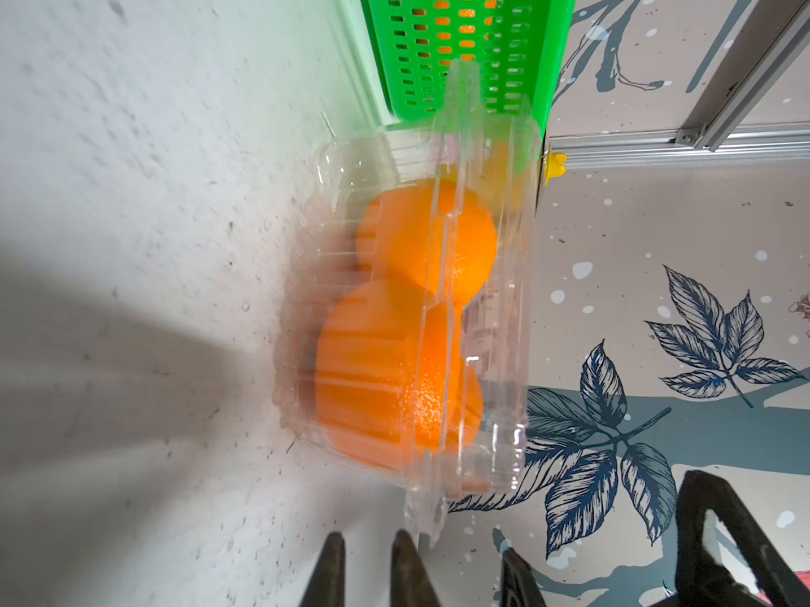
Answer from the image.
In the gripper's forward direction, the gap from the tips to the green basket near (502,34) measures 151 mm.
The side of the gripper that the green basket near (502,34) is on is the right.
